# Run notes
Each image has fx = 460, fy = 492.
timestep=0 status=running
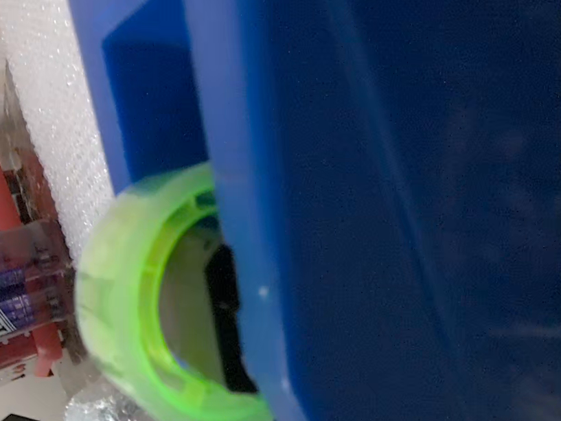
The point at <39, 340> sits 546 millimeters from the camera.
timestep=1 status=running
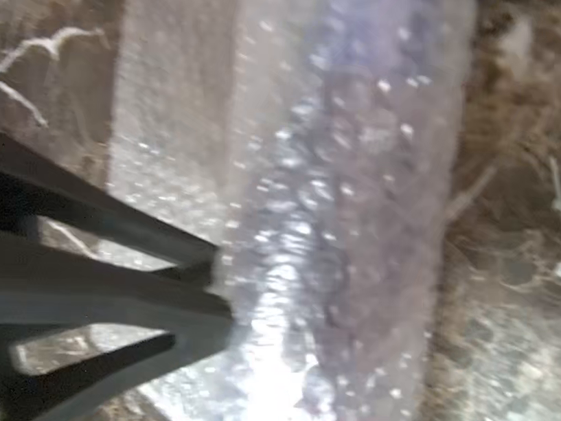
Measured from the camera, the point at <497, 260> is 138 millimeters away.
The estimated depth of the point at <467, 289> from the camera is 144 millimeters.
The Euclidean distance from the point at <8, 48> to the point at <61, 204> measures 255 millimeters.
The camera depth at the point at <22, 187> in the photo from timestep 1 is 128 millimeters.
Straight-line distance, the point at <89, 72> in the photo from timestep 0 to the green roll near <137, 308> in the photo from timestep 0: 43 millimeters.
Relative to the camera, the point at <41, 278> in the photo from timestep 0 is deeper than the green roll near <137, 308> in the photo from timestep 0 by 395 millimeters.
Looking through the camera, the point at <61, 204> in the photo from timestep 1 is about 133 millimeters away.
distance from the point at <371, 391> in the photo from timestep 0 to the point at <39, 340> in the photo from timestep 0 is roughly 589 millimeters
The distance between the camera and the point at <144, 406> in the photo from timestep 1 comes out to 261 millimeters.
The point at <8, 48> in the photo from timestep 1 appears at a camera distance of 328 millimeters.
